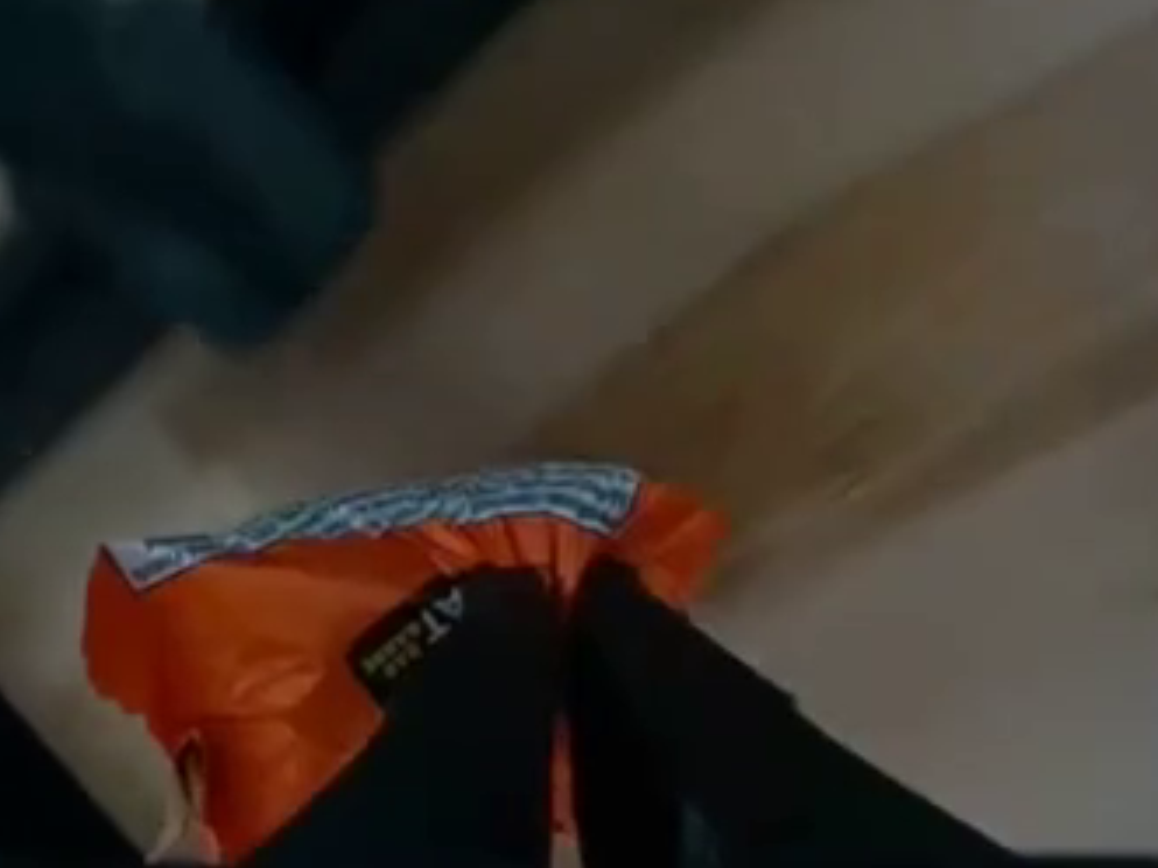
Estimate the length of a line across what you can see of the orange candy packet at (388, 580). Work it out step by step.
True span ≈ 5.1 cm
Endpoints: (143, 720), (590, 466)
Apparent span = √((590 − 143)² + (720 − 466)²) = 514 px
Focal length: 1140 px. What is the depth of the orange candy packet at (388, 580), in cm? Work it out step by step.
Depth = focal length × true span ÷ apparent span = 1140 × 5.1 ÷ 514 = 11.3 cm
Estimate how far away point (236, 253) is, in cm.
10.5
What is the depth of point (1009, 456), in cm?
11.3
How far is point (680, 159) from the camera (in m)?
0.113
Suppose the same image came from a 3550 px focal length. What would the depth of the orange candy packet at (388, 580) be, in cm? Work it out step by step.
Depth = focal length × true span ÷ apparent span = 3550 × 5.1 ÷ 514 = 35.2 cm
